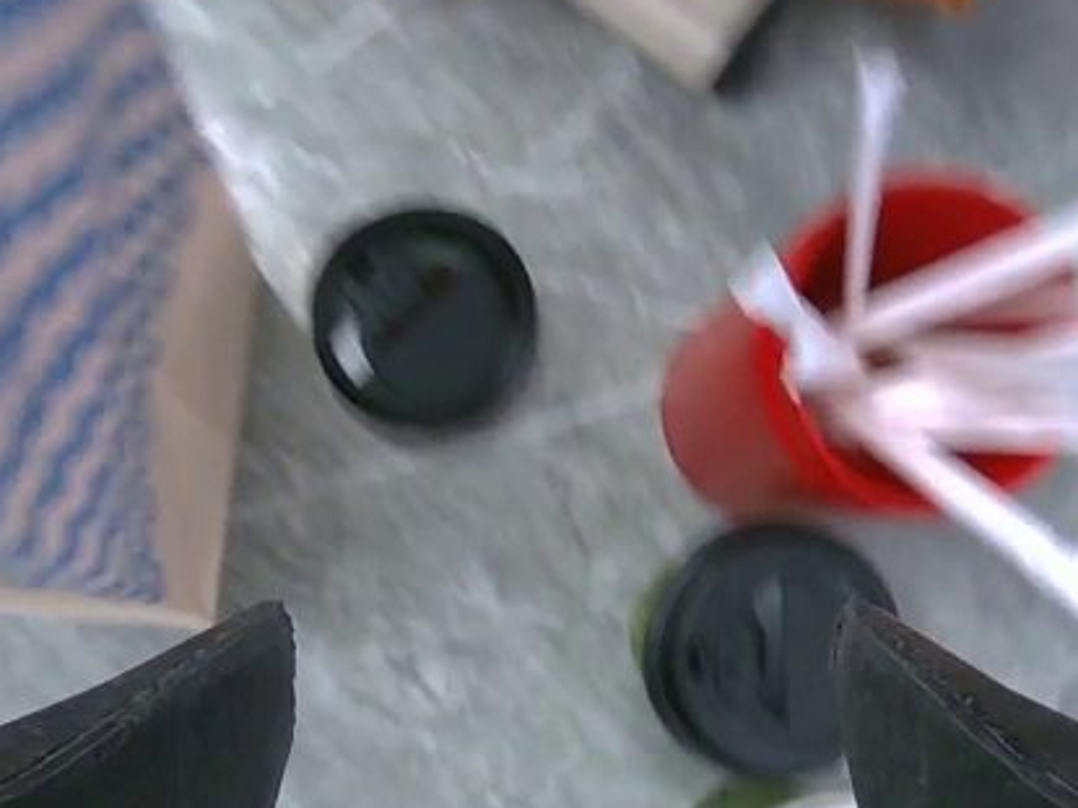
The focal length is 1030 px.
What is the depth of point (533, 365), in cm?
44.7
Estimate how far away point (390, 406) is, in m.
0.419
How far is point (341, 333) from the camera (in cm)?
41.5
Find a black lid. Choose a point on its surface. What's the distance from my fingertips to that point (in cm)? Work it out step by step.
Where the fingertips would meet: at (564, 625), depth ≈ 14.9 cm
Black lid: at (422, 307), depth ≈ 42.4 cm
Ahead = object depth - fingertip depth = 42.4 - 14.9 = 27.5 cm
Right of the fingertips ≈ -6.9 cm
Down from the fingertips ≈ -9.7 cm
Total distance = √(ahead² + right² + down²) = √(27.5² + (-6.9)² + (-9.7)²) = 30.0 cm
